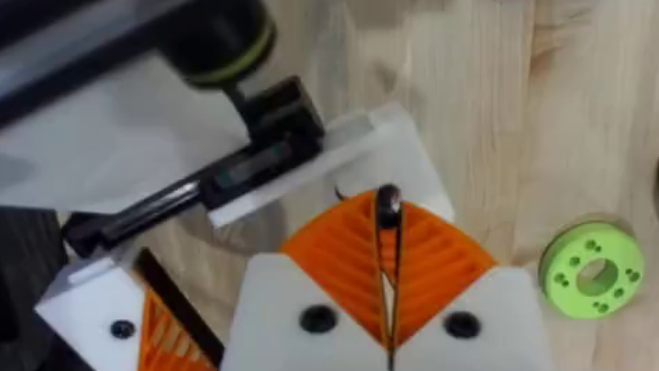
Depth reading at the round green disc in m? Leave out the unit. Answer: 0.438
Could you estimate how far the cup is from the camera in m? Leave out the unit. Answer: No cup visible.
Report the depth value at the point at (168, 164). (Unit: m) Leave out the unit. Answer: 0.170
